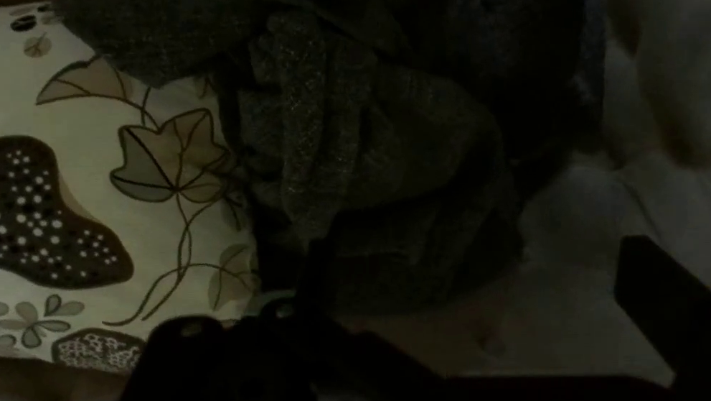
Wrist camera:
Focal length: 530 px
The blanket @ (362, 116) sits 16.0in from the camera.
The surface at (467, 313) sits 23.1in from the camera.
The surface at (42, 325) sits 19.9in from the camera.
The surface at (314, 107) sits 15.1in from the camera.
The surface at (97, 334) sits 20.1in from the camera.
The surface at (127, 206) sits 18.9in from the camera.
